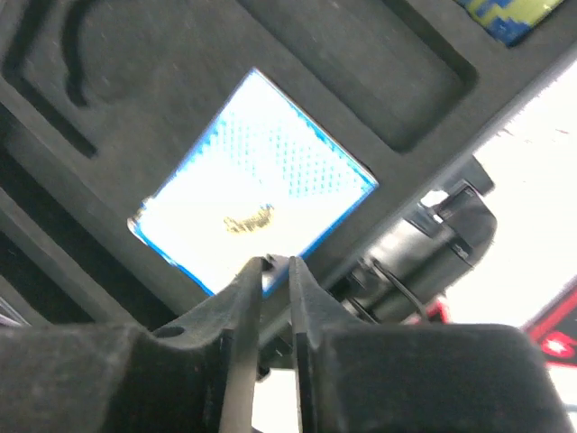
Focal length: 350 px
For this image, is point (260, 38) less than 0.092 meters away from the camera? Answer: no
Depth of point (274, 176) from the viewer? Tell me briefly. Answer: Approximately 0.143 meters.
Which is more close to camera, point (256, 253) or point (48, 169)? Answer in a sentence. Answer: Point (256, 253) is closest.
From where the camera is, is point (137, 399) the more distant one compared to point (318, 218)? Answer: no
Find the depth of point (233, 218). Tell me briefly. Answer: Maybe 0.151 meters.
